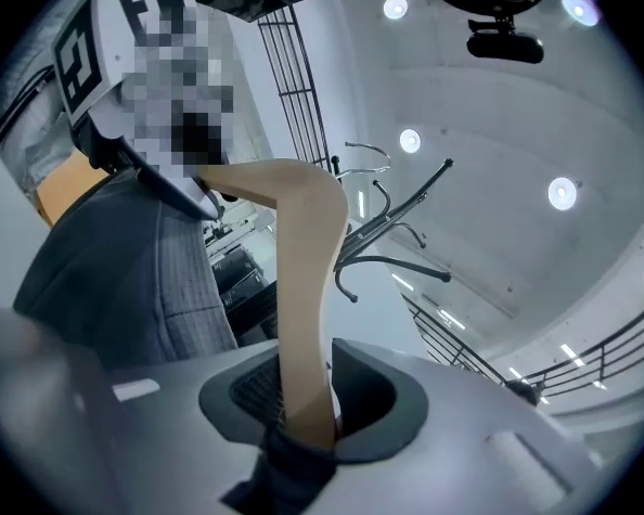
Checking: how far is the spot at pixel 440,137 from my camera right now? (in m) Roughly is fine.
2.74 meters.

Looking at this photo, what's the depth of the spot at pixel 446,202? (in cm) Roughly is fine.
373 centimeters.

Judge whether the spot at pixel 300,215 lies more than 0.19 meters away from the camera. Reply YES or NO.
NO.

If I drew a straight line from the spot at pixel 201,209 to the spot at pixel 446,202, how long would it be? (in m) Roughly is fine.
5.24 meters.

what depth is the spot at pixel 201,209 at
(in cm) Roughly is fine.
12 centimeters.

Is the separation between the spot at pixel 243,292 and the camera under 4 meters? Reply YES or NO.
YES.

